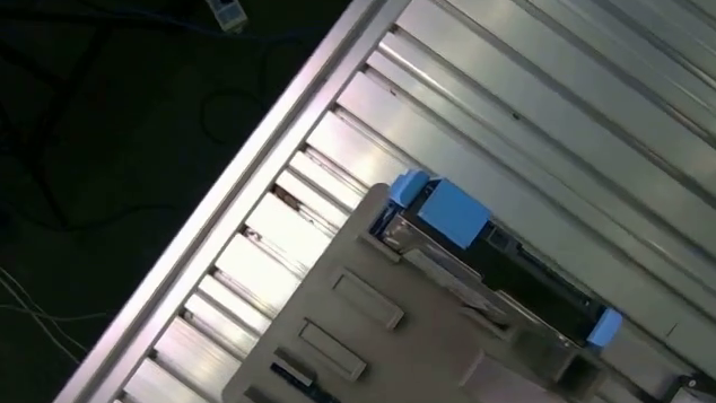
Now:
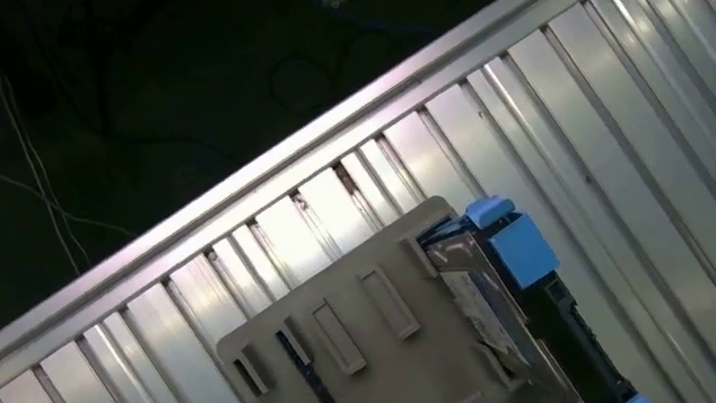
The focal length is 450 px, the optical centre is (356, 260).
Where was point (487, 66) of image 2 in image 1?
[382, 44]
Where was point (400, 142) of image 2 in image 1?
[326, 145]
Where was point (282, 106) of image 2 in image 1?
[223, 144]
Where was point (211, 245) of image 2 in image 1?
[183, 305]
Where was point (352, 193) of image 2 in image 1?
[298, 208]
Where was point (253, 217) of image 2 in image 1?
[213, 264]
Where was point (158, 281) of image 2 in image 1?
[145, 356]
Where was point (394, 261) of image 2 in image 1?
[359, 258]
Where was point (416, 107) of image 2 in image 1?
[329, 107]
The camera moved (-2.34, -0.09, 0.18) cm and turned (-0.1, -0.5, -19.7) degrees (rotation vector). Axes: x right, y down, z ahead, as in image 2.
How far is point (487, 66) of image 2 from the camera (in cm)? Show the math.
Same point in image 1: (382, 44)
Lens distortion: small
With the camera's turn undone = (382, 44) rotated by (0.1, 0.5, 19.7) degrees = (457, 65)
Disparity in x = 457 − 487 = -30 px
Pixels from centre = 457 − 356 = 101 px
Depth = (focal length × move right − pixels from centre × move ahead) / disparity = (450 × (-2.34) − 101 × 0.18) / (-30) = (-1053 − 18.18) / (-30) = -1071.18 / (-30) = 35.7 cm
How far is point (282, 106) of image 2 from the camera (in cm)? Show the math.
Same point in image 1: (223, 144)
Lens distortion: small
With the camera's turn undone = (223, 144) rotated by (0.1, 0.5, 19.7) degrees = (274, 106)
Disparity in x = 274 − 282 = -8 px, too small to triangulate
Estimated depth ≈ 118.1 cm
